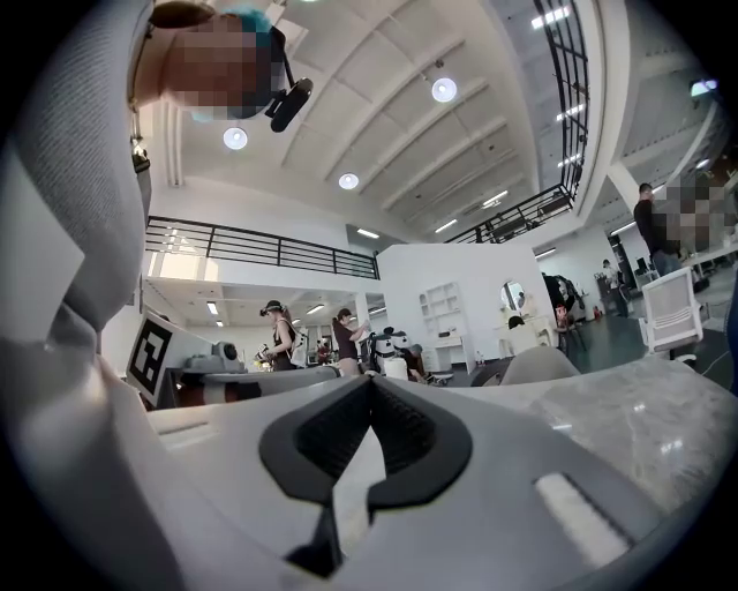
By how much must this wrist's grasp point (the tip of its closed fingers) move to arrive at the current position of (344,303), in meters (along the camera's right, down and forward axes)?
(-1.002, 0.401, 5.736)

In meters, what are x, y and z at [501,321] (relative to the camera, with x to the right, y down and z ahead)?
(2.427, 0.608, 2.850)

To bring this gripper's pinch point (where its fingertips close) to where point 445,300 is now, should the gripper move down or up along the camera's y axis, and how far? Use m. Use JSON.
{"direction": "down", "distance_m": 0.189}

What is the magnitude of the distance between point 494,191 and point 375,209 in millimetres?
5210

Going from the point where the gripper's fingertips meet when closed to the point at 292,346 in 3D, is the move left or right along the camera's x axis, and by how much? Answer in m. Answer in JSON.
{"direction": "left", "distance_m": 0.944}

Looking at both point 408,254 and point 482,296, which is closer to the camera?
point 482,296

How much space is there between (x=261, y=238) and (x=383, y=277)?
350.3 centimetres

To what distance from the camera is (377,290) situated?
17.283 ft

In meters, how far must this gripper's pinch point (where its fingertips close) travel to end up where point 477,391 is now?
0.70

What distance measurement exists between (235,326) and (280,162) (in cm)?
591.4

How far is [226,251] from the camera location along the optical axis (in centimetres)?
291.9

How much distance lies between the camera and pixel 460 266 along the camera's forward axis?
353.6 cm

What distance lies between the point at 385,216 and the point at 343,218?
2.21 metres

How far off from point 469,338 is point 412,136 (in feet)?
18.31

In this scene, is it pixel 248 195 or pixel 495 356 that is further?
pixel 248 195

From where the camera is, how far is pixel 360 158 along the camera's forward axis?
15.407ft

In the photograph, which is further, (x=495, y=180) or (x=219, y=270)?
(x=495, y=180)

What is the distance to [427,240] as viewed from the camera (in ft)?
27.93

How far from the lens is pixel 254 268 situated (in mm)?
3110

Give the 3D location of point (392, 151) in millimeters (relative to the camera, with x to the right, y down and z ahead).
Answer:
(576, -4221, 4473)

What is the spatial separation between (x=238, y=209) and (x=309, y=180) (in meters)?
2.52

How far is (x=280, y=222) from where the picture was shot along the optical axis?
3.92 meters

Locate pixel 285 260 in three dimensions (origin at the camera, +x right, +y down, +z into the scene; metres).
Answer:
(-2.062, -0.686, 3.759)

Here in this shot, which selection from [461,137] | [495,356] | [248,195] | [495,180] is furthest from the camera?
[495,180]

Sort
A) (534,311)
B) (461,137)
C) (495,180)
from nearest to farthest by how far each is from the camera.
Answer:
1. (534,311)
2. (461,137)
3. (495,180)

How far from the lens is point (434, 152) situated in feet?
15.35

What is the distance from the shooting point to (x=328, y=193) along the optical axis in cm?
521.1
